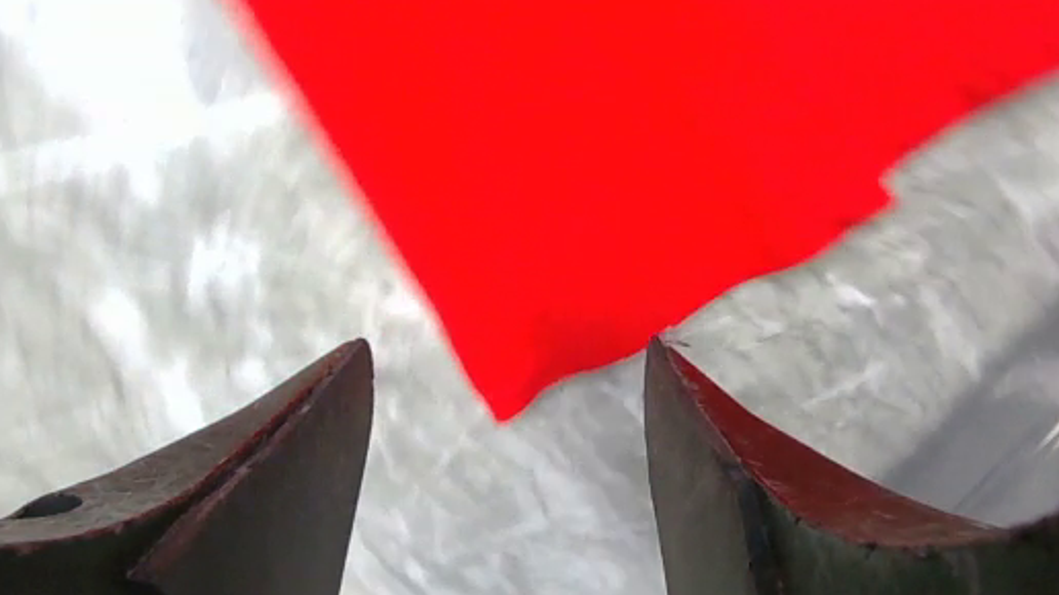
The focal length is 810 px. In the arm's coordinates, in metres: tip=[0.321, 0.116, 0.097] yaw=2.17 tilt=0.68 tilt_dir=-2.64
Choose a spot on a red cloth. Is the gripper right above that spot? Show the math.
Red cloth: at (620, 31)
Going straight down, the gripper lands at: (496, 265)
Error right in the picture: about 0.035 m
Error up in the picture: about 0.066 m
Picture right, in the arm's axes = (cos(yaw), sin(yaw)) = (cos(2.17), sin(2.17)) = (-0.564, 0.826)
Picture up, in the arm's axes = (-sin(yaw), cos(yaw)) = (-0.826, -0.564)
Move = error right * picture right + error up * picture up = 0.035 * (-0.564, 0.826) + 0.066 * (-0.826, -0.564) = (-0.074, -0.008) m
Target = tip + move = (0.321, 0.116) + (-0.074, -0.008) = (0.247, 0.108) m
Distance to move = sqrt((-0.074)^2 + (-0.008)^2) = 0.074 m
Lined up (within 0.02 m)? 0.074 >= 0.02, so no
